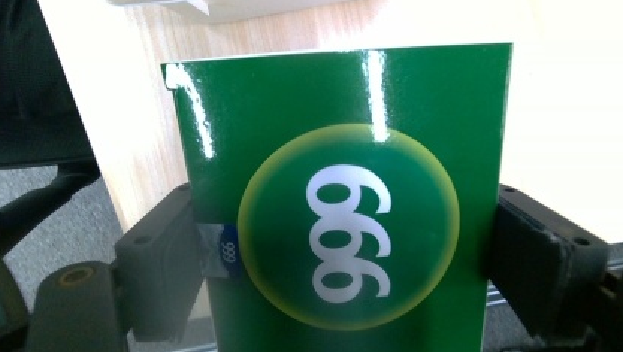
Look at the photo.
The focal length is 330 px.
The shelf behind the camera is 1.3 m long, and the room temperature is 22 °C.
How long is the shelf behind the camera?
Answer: 1.3 m
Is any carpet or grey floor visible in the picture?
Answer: Yes, on the left
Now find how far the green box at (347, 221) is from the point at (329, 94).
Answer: about 29 millimeters
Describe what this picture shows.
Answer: A gripper's black jaws are on either side of a shiny green box with white numerals in a circle, above a light wooden table.
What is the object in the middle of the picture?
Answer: A glossy green box
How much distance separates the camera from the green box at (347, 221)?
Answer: about 76 millimeters
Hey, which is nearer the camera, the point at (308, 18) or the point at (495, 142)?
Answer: the point at (495, 142)
